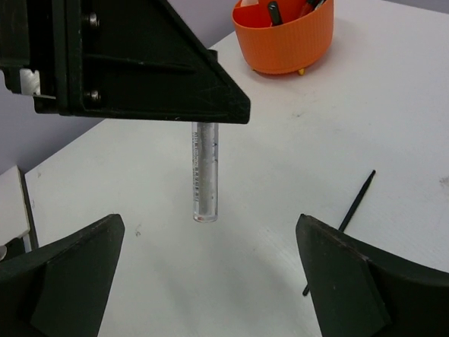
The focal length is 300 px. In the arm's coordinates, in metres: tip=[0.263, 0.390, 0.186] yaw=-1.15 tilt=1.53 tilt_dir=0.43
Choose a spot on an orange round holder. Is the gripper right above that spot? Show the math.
Orange round holder: at (283, 49)
Where the gripper would land: (267, 314)
Offset right in the image ≈ 0.074 m
Offset up in the image ≈ 0.336 m
Image right, in the arm's axes = (cos(yaw), sin(yaw)) = (cos(-1.15), sin(-1.15)) = (0.408, -0.913)
Image up, in the arm's axes = (-sin(yaw), cos(yaw)) = (0.913, 0.408)
Move = offset right × image right + offset up × image up = 0.074 × (0.408, -0.913) + 0.336 × (0.913, 0.408) = (0.337, 0.070) m
New position = tip + move = (0.263, 0.390) + (0.337, 0.070) = (0.600, 0.460) m
Length of the move = √(0.337² + 0.070²) = 0.344 m
Lined up (within 0.02 m)? 0.344 ≥ 0.02, so no
